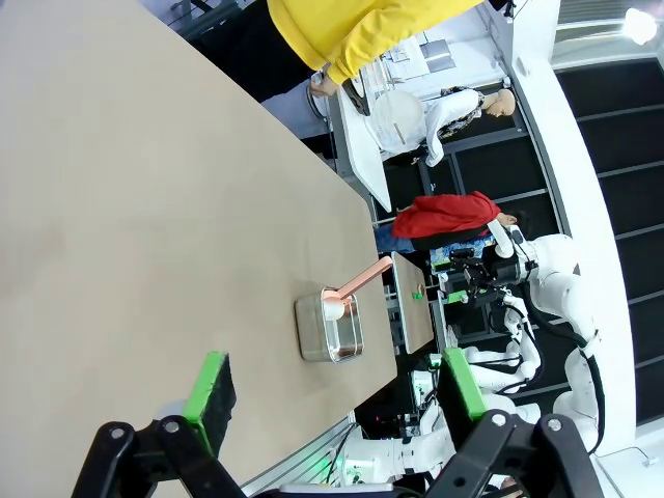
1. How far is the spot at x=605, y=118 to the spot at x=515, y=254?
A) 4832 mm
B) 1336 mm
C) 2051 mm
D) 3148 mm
A
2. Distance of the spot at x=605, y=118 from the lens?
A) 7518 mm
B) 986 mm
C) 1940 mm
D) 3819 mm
D
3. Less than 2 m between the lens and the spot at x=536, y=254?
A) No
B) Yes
B
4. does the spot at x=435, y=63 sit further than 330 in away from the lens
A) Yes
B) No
B
